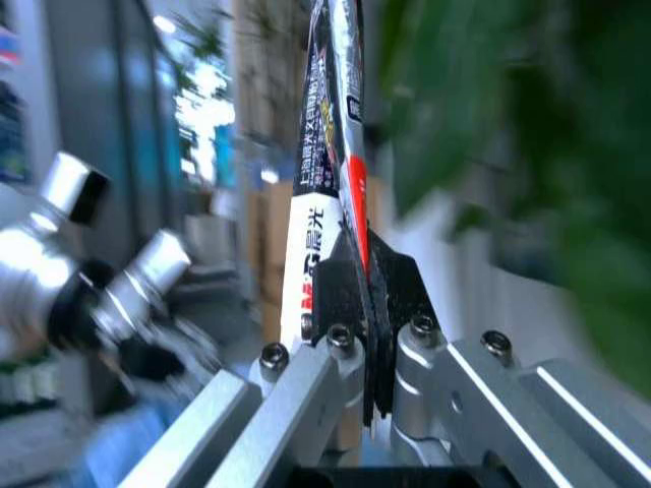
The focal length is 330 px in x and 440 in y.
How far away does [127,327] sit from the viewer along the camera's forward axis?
27.9cm

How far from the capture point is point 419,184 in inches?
13.73

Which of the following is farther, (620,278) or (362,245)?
(620,278)

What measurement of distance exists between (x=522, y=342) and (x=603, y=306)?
0.582 feet

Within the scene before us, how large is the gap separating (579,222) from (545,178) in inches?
1.83

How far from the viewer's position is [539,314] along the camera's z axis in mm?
420

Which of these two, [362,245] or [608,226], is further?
[608,226]

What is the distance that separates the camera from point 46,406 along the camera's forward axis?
941 mm

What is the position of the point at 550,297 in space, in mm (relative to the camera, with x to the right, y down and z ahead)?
(281, 47, 401)

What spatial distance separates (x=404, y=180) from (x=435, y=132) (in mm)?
50

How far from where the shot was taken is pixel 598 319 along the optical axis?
0.290 metres

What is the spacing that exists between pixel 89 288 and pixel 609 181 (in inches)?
18.63

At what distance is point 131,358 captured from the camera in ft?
0.910

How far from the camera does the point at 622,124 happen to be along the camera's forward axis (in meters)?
0.281

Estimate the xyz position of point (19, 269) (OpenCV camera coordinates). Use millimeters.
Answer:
(-261, 15, 279)

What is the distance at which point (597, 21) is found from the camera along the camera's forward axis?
29.0 cm

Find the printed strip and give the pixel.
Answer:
(329, 156)
